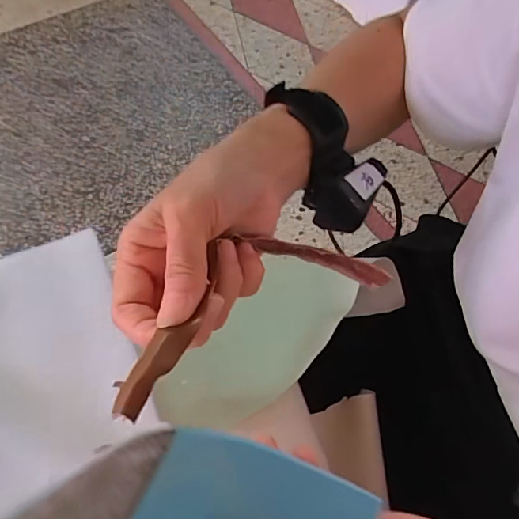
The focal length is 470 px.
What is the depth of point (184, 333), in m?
0.229
